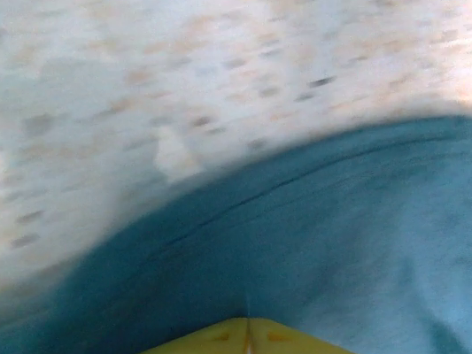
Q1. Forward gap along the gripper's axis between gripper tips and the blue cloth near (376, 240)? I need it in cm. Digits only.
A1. 2.3

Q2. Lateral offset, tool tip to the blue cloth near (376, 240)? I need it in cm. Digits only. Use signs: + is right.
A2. 3.9

